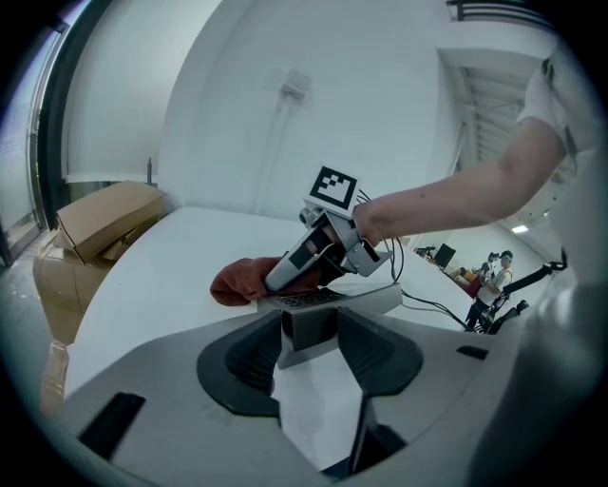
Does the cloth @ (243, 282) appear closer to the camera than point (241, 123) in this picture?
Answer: Yes
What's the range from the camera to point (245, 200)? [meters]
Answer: 0.502 meters, roughly.
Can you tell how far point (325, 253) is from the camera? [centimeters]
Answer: 19.5 centimeters or so.
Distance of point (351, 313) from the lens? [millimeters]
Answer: About 83 millimeters from the camera.
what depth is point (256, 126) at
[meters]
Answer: Roughly 0.385 meters from the viewpoint.
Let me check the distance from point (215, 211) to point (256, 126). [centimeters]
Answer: 31.7 centimeters or so.
